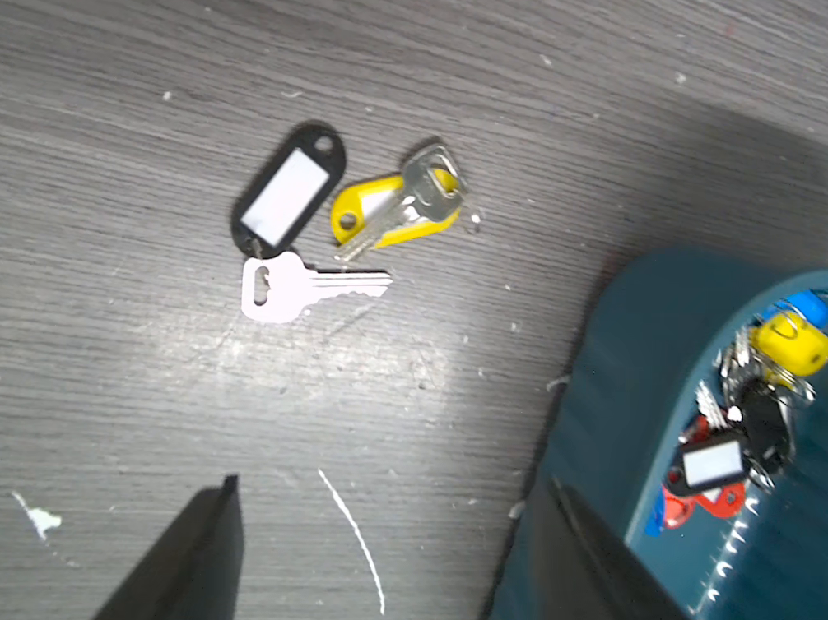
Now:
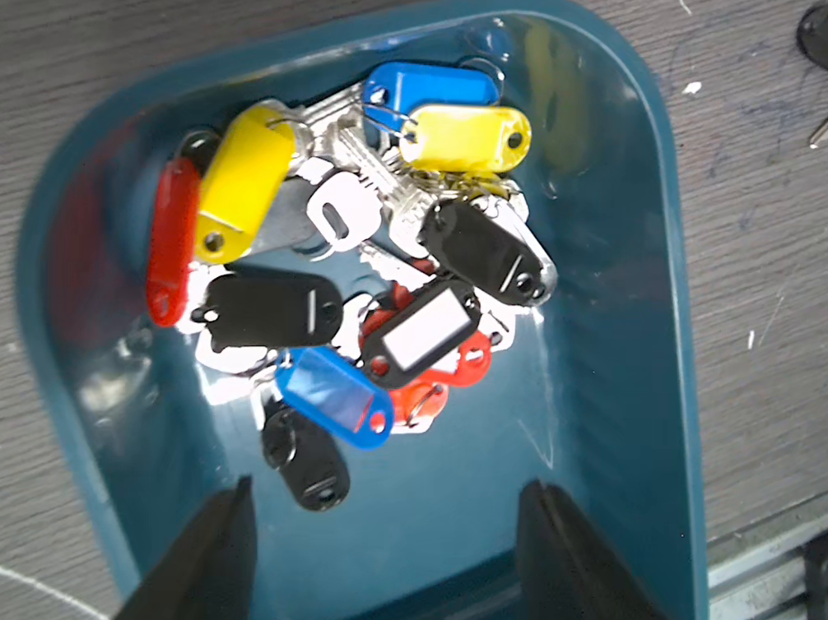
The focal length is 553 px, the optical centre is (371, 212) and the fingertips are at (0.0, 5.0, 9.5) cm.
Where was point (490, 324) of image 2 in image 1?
[750, 480]
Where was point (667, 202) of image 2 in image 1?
out of view
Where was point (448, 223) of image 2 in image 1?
[760, 395]
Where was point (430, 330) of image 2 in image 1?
[714, 464]
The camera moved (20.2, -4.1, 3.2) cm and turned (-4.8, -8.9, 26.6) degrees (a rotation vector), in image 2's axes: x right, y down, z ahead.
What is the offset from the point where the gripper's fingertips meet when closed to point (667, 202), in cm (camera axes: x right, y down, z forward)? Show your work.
Same point in image 1: out of view, so can't triangulate
Depth ~ 14.8 cm
Right of the camera = (x - centre x) * depth / focal length = (667 - 371) * 14.8 / 553 = 7.9 cm
Down from the camera = (y - centre y) * depth / focal length = (202 - 212) * 14.8 / 553 = -0.3 cm
From the fingertips = (right, down, depth) - fingertips = (7.9, -0.3, 14.8) - (0.0, 5.0, 9.5) = (7.9, -5.3, 5.3) cm
Between the fingers? no
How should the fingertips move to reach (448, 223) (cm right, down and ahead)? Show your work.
Same point in image 1: (760, 395)
Lens distortion: small
With the camera's turn undone = (760, 395) rotated by (4.8, 8.9, -26.6) degrees = (936, 131)
Parallax in x = 936 - 448 = 488 px
Pixels from centre = 936 - 371 = 565 px
Depth = (focal length * move right - pixels from centre * move ahead) / parallax = (553 * 20.2 - 565 * 3.2) / 488 = (11170.6 - 1808) / 488 = 9362.6 / 488 = 19.2 cm
Right of the camera = (x - centre x) * depth / focal length = (448 - 371) * 19.2 / 553 = 2.7 cm
Down from the camera = (y - centre y) * depth / focal length = (223 - 212) * 19.2 / 553 = 0.4 cm
From the fingertips = (right, down, depth) - fingertips = (2.7, 0.4, 19.2) - (0.0, 5.0, 9.5) = (2.7, -4.6, 9.7) cm
Between the fingers? no
